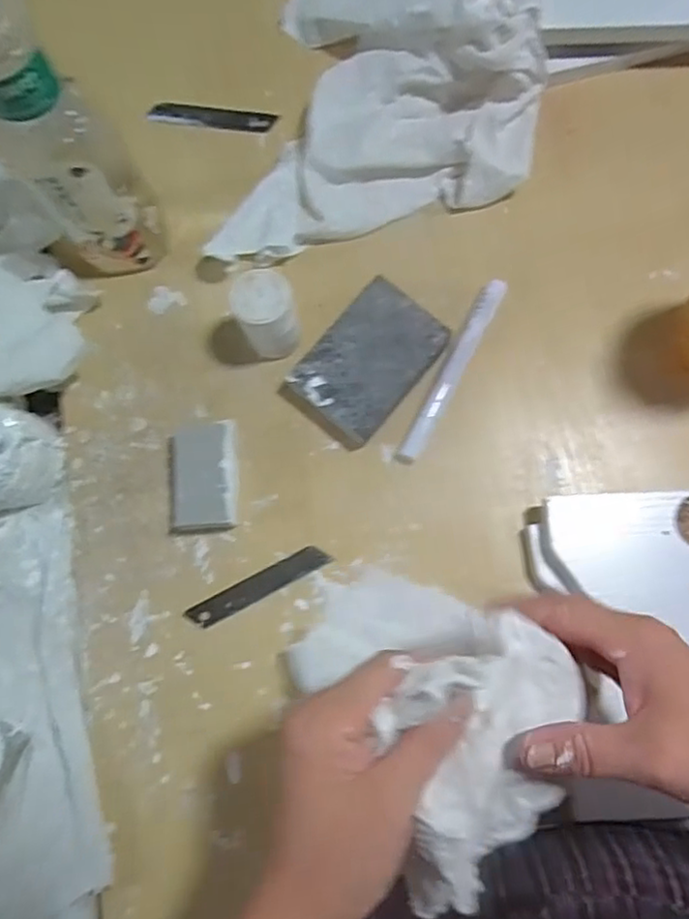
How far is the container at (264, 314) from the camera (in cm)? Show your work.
Edges: (264, 269), (264, 360)
True span ~ 6.1 cm
Span in pixels = 360 - 269 = 91 px
Focal length ~ 650 px
Distance from the camera = focal length * true span / span in pixels = 650 * 6.1 / 91 = 43.6 cm
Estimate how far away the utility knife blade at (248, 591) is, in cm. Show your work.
Edges: (191, 621), (324, 552)
True span ~ 9.9 cm
Span in pixels = sqrt((324 - 191)**2 + (621 - 552)**2) = 150 px
Distance from the camera = focal length * true span / span in pixels = 650 * 9.9 / 150 = 42.9 cm
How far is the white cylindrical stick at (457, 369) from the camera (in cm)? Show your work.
Edges: (499, 280), (404, 462)
True span ~ 14.3 cm
Span in pixels = sqrt((499 - 404)**2 + (462 - 280)**2) = 205 px
Distance from the camera = focal length * true span / span in pixels = 650 * 14.3 / 205 = 45.3 cm
